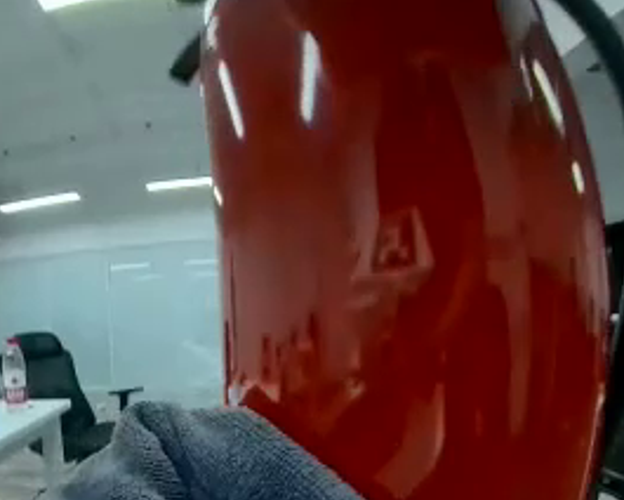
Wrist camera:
Q1. How much distance separates the camera from the spot at column 67, row 420 in m? A rough figure will do. Number only.
A1. 1.5

Q2. 8 m: is the spot at column 133, row 154 farther than that from the camera? Write 1 for yes and 0 for no.
A2. 0

Q3. I need the actual distance from the spot at column 36, row 178 to the spot at column 133, row 154, not the on-screen one. Answer in m. A rough figure will do. Number only.
A3. 1.7

